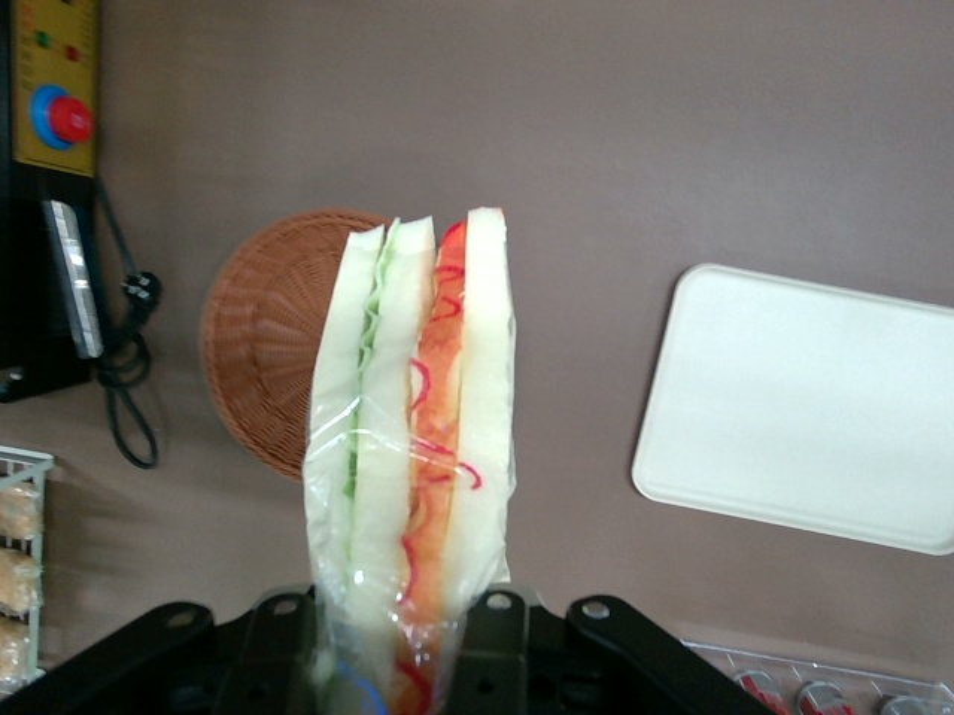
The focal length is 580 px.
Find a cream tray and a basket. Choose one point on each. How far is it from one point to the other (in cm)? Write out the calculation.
Cream tray: pixel (813, 402), depth ~ 62.7 cm
Basket: pixel (260, 358), depth ~ 64.5 cm
Difference in the image plane ~ 61.1 cm
Depth difference = 64.5 - 62.7 = 1.8 cm
Straight-line distance = sqrt(difference in the image plane**2 + depth difference**2) = sqrt(61.1**2 + 1.8**2) = 61.1 cm
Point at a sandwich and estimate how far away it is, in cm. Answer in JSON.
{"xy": [410, 447], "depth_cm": 14.8}
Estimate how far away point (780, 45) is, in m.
0.572
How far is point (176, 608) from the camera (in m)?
0.109
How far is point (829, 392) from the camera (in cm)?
62.3
